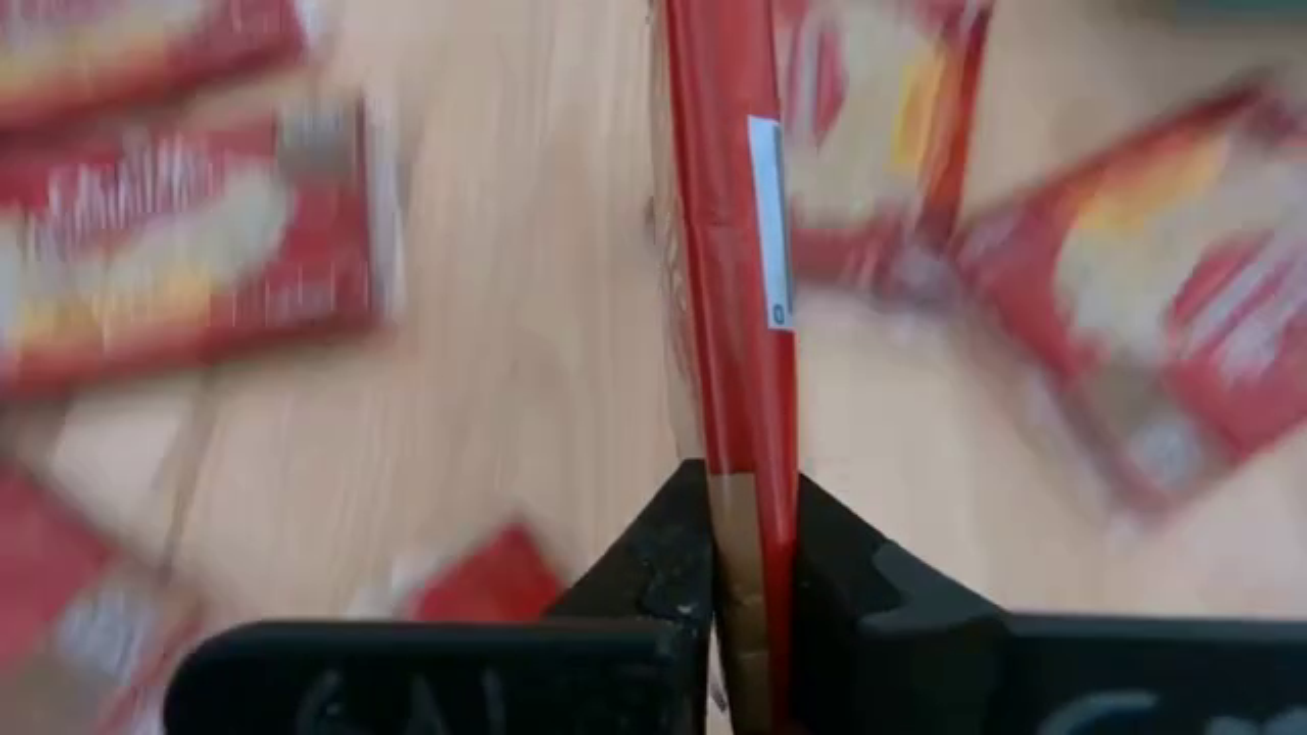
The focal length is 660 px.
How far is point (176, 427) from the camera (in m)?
0.20
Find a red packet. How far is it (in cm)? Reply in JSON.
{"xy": [1132, 268], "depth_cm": 21.0}
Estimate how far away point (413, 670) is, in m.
0.04
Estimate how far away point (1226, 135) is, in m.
0.23
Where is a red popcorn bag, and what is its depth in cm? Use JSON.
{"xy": [201, 235], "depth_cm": 21.4}
